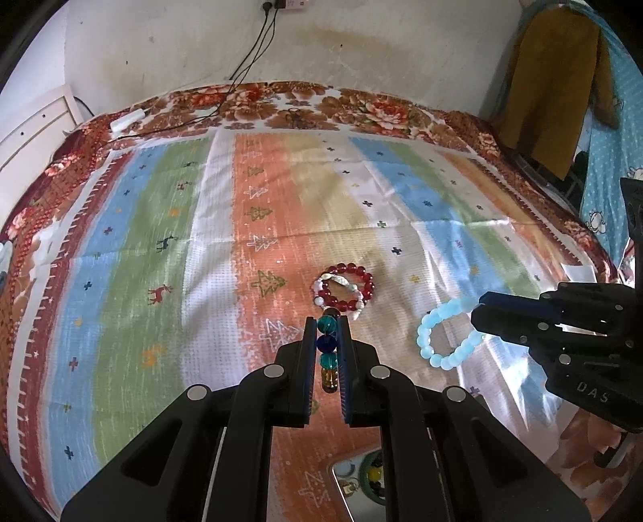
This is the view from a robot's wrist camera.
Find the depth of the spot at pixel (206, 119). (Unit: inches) The camera is 24.4in from the spot at pixel (206, 119).
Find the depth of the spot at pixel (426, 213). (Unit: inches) The camera is 17.4in from the spot at pixel (426, 213).
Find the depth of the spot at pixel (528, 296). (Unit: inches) The camera is 13.7in from the spot at pixel (528, 296).
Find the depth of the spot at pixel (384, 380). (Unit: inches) The camera is 2.9in from the spot at pixel (384, 380).
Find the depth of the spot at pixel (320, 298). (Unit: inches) The camera is 11.2in from the spot at pixel (320, 298).
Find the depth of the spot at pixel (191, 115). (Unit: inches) The camera is 24.4in from the spot at pixel (191, 115).
